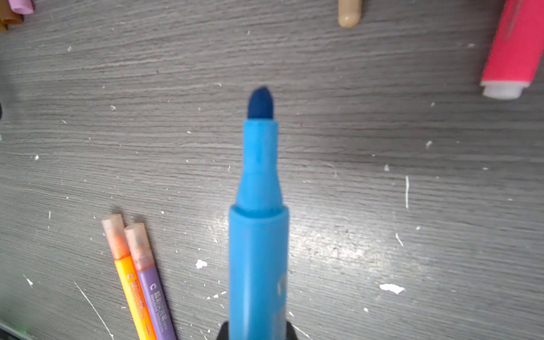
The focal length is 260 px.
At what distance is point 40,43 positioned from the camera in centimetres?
20.1

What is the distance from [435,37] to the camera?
124 mm

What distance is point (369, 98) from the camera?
0.137m

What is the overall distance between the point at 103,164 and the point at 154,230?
6.7 cm

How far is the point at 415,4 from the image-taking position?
0.123 meters

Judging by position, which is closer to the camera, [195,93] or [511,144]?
[511,144]

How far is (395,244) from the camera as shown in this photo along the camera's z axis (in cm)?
14.9

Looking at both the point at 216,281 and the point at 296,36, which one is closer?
the point at 296,36

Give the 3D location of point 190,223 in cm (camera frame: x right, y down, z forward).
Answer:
(-6.4, 3.9, 19.4)

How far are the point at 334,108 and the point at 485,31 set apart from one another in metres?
0.067

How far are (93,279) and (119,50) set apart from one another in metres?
0.217

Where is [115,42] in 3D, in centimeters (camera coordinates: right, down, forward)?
(-11.0, -8.3, 17.8)

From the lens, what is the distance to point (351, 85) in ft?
0.453

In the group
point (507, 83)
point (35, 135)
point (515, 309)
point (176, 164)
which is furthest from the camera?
point (35, 135)

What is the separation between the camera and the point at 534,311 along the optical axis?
0.134 meters

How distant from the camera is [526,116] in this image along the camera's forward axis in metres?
0.120

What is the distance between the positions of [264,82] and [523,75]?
111 millimetres

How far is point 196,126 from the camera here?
0.567 ft

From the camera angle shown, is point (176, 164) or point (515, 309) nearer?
point (515, 309)

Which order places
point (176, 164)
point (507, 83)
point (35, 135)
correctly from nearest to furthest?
point (507, 83)
point (176, 164)
point (35, 135)

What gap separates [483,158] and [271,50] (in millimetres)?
116

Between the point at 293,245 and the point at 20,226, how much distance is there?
1.060 ft

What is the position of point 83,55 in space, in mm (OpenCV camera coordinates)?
(-142, -80, 190)
